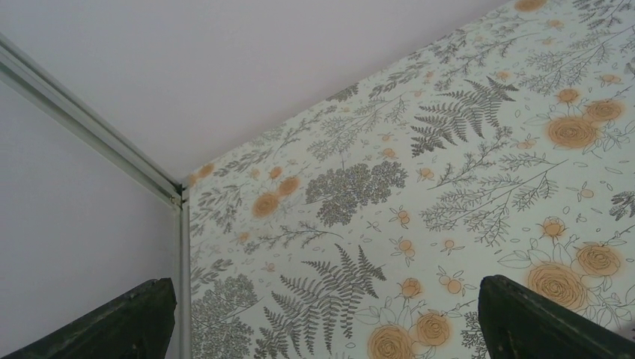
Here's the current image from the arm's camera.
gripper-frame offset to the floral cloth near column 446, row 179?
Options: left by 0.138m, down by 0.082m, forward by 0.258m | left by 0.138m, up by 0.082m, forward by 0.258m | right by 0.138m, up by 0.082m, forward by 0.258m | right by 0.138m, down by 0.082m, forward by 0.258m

right by 0.138m, down by 0.082m, forward by 0.258m

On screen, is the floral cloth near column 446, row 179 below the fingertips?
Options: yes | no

no

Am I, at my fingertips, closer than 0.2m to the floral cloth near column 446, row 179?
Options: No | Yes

No

